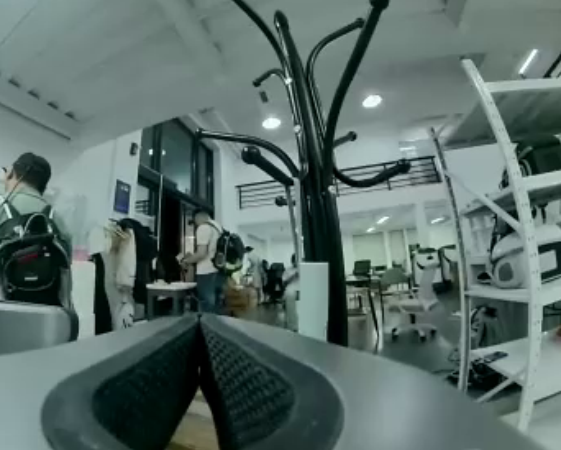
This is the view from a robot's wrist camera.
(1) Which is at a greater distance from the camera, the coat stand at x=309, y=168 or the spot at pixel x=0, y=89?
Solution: The spot at pixel x=0, y=89 sits farther back.
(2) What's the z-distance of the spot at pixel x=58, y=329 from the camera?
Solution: 10.1 cm.
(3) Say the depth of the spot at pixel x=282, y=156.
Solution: Around 37.9 cm.
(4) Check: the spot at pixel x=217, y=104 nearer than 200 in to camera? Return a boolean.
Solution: True
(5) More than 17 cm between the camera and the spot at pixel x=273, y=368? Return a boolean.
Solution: False
